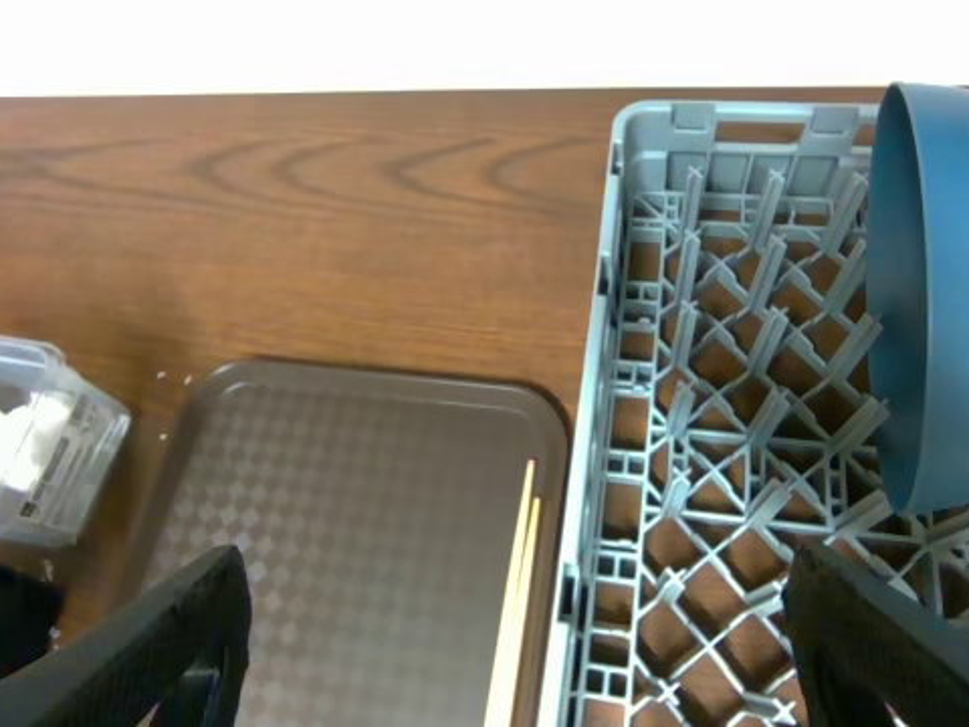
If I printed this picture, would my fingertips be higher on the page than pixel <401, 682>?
Yes.
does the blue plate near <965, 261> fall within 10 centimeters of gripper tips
No.
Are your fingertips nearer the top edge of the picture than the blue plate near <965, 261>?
No.
